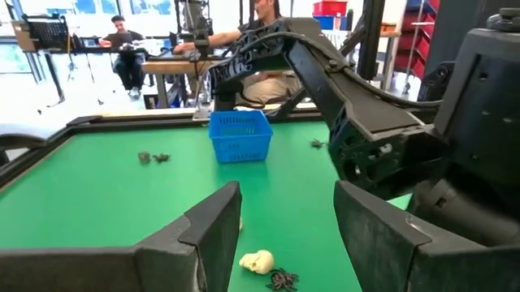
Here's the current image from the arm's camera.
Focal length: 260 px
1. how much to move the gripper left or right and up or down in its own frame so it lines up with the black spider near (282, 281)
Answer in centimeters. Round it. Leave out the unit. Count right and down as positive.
(1, 16)
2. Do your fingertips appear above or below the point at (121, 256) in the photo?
above
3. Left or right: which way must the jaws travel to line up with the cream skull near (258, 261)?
left
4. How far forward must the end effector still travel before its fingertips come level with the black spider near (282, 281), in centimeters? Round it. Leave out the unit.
10
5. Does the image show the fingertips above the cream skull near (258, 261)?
yes
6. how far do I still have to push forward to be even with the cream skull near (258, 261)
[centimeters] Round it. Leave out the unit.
12
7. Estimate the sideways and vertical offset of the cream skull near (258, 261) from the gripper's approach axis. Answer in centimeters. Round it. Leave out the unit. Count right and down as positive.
(-1, 15)
